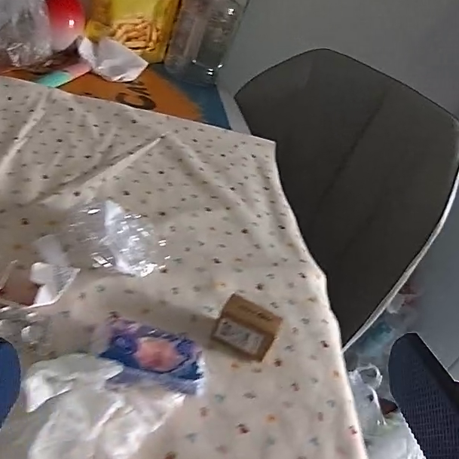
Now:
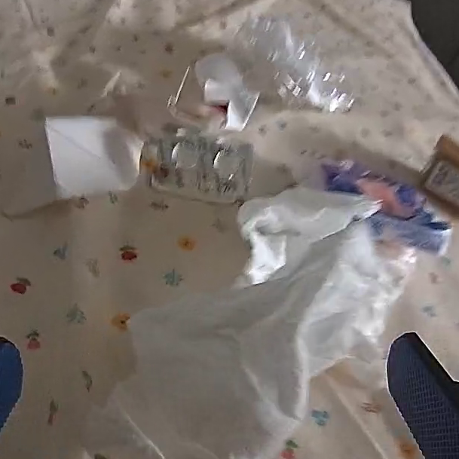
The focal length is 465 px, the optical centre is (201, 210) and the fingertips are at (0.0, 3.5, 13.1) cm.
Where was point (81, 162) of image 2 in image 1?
out of view
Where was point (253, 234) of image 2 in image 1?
[35, 384]
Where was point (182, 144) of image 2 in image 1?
[3, 319]
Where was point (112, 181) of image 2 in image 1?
out of view
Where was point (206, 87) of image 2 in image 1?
[34, 268]
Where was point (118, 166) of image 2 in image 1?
out of view
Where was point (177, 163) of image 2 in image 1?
out of view
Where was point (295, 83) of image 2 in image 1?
[105, 260]
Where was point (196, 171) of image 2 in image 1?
[11, 338]
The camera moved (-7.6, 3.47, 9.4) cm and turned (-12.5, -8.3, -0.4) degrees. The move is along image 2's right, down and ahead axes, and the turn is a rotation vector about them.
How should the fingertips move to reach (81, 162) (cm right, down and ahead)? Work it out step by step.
Match in image 1: out of view, so can't triangulate
Depth by eye ≈ 18.9 cm
Right of the camera = (x - centre x) · depth / focal length = (81 - 201) · 18.9 / 465 = -4.9 cm
Down from the camera = (y - centre y) · depth / focal length = (162 - 210) · 18.9 / 465 = -2.0 cm
Offset = (right, down, depth) - fingertips = (-4.9, -2.0, 18.9) - (0.0, 3.5, 13.1) = (-4.9, -5.5, 5.8) cm
Between the fingers? no
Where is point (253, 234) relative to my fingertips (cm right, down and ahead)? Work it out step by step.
Match in image 1: (35, 384)
Lens distortion: too large to triangulate
Depth by eye ≈ 15.6 cm
Right of the camera = (x - centre x) · depth / focal length = (253 - 201) · 15.6 / 465 = 1.7 cm
Down from the camera = (y - centre y) · depth / focal length = (234 - 210) · 15.6 / 465 = 0.8 cm
Offset = (right, down, depth) - fingertips = (1.7, 0.8, 15.6) - (0.0, 3.5, 13.1) = (1.7, -2.7, 2.5) cm
Between the fingers? no
